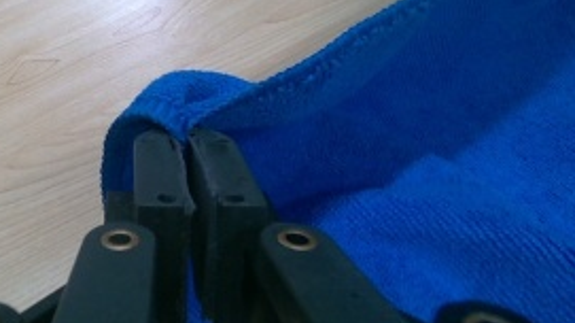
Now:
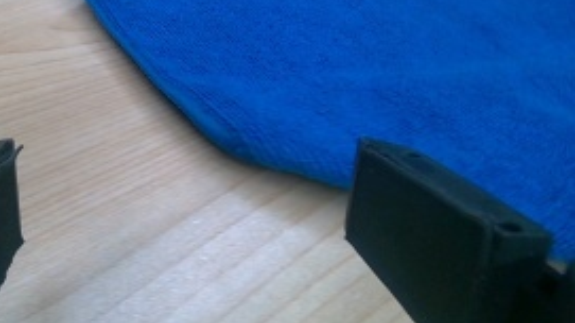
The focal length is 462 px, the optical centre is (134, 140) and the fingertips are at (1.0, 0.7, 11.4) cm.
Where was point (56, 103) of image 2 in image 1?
[8, 248]
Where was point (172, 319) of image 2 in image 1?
out of view
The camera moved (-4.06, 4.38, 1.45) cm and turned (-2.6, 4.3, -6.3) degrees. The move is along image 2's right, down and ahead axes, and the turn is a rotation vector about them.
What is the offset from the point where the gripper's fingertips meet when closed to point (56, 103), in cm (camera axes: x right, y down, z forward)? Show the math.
Match in image 1: (8, 248)
Lens distortion: small
Without the rotation = (8, 248) rotated by (2.6, -4.3, 6.3) degrees = (-39, 212)
Parallax in y = 212 - 103 = 109 px
Pixels from centre = 212 - 140 = 72 px
Depth = (focal length * move down - pixels from centre * move ahead) / parallax = (462 * 4.38 - 72 * 1.45) / 109 = (2023.56 - 104.4) / 109 = 1919.16 / 109 = 17.6 cm
Right of the camera = (x - centre x) * depth / focal length = (56 - 134) * 17.6 / 462 = -3.0 cm
Down from the camera = (y - centre y) * depth / focal length = (103 - 140) * 17.6 / 462 = -1.4 cm
From the fingertips = (right, down, depth) - fingertips = (-3.0, -1.4, 17.6) - (1.0, 0.7, 11.4) = (-4.0, -2.1, 6.2) cm
Would closing now pinch that exact spot? no
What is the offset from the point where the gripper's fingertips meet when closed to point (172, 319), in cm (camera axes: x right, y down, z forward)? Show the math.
Match in image 1: out of view, so can't triangulate
Depth ≈ 13.2 cm
Right of the camera = (x - centre x) * depth / focal length = (172 - 134) * 13.2 / 462 = 1.1 cm
Down from the camera = (y - centre y) * depth / focal length = (319 - 140) * 13.2 / 462 = 5.1 cm
From the fingertips = (right, down, depth) - fingertips = (1.1, 5.1, 13.2) - (1.0, 0.7, 11.4) = (0.1, 4.4, 1.8) cm
Would closing now pinch that exact spot? no
